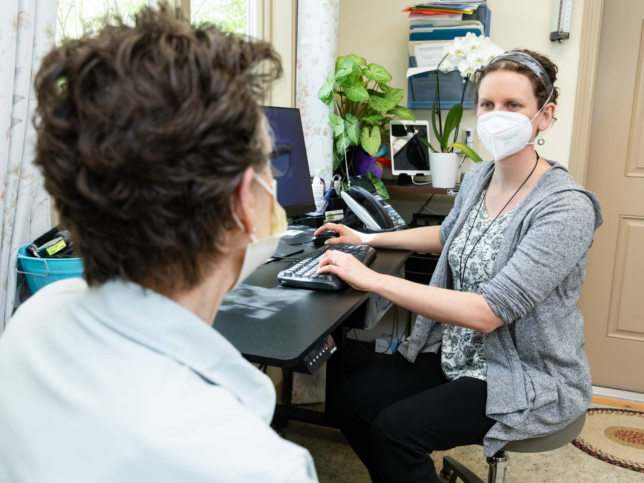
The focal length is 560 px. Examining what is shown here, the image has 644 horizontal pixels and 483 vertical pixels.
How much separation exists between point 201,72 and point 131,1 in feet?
4.92

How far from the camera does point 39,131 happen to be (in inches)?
22.8

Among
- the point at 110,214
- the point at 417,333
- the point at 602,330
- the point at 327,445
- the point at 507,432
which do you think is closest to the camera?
the point at 110,214

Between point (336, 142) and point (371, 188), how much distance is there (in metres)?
0.31

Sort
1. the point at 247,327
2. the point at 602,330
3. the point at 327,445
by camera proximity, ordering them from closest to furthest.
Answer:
the point at 247,327 → the point at 327,445 → the point at 602,330

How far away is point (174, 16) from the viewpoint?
24.1 inches

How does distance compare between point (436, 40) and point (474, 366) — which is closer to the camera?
point (474, 366)

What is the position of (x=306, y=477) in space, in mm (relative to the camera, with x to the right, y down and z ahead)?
(-14, 218, 520)

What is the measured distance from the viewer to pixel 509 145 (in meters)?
1.52

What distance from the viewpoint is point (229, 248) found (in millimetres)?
648

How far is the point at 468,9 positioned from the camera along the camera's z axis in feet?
8.11

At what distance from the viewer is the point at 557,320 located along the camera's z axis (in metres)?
1.39

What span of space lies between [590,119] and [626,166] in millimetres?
294

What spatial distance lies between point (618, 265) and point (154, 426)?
2.77 metres

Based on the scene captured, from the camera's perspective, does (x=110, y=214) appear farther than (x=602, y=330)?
No

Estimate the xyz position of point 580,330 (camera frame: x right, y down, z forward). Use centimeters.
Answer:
(68, 23, 146)

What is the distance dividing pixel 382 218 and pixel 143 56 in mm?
1624

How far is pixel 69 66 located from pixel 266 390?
379mm

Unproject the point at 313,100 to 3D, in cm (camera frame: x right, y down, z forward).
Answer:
(-4, -63, 252)

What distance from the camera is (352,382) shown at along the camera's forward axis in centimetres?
165

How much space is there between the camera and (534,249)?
1306mm

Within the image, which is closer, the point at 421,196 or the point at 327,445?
the point at 327,445

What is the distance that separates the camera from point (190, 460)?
479 mm
